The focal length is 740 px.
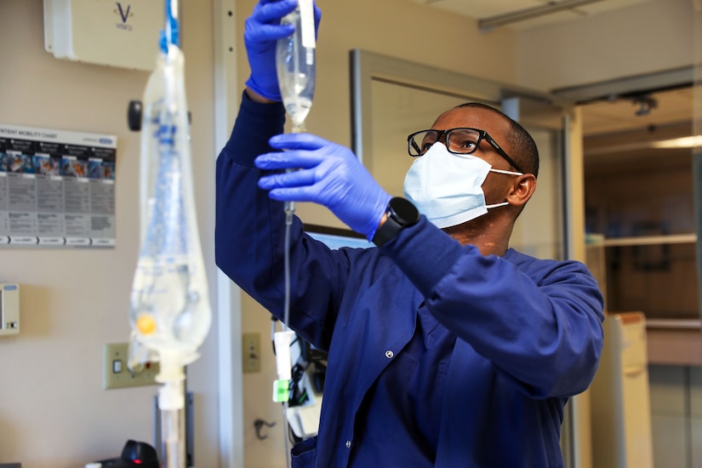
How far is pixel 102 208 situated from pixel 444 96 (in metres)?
1.54

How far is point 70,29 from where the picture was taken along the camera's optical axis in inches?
76.2

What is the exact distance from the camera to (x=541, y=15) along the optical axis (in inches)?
130

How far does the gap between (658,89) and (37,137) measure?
2.64 m

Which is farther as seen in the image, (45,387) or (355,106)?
(355,106)

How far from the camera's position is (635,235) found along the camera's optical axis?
5.80m

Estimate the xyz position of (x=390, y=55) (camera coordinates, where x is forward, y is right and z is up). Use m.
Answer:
(2.90, 0.15, 0.70)

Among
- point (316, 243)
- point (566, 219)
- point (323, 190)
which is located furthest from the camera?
point (566, 219)

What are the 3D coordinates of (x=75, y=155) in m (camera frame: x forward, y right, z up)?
(2.03, -0.76, 0.22)

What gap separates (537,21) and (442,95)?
2.66ft

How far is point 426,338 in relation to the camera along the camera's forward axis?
122 cm

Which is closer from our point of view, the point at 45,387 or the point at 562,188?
the point at 45,387

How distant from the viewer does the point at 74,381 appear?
6.59 ft

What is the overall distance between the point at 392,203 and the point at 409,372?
1.29 ft

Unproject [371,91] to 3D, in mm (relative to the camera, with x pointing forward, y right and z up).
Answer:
(2795, 77, 540)

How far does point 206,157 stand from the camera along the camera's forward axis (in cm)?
233

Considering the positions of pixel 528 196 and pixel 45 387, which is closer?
pixel 528 196

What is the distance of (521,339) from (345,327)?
0.43 metres

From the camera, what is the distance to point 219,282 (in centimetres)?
234

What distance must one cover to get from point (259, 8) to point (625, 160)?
5531 mm

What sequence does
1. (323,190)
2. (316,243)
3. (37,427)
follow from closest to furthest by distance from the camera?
(323,190) → (316,243) → (37,427)

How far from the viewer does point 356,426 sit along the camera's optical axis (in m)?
1.19

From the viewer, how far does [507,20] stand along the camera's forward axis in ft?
10.9
